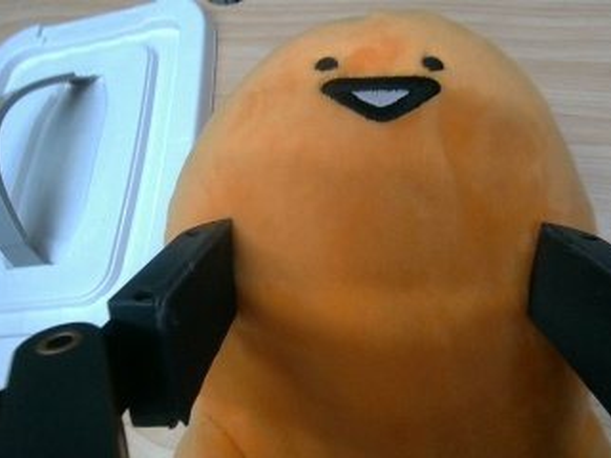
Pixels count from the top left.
Question: depth from camera for the point at (x=199, y=317)
Report lengths in centimeters.
Answer: 7.9

Question: is the camera less than 12 cm away from the point at (x=81, y=302)
Answer: No

Question: please estimate depth for the point at (x=56, y=104)
Report lengths in centimeters.
Answer: 27.4

Question: Which is further off, the point at (x=184, y=23) or the point at (x=424, y=96)?
Answer: point at (x=184, y=23)

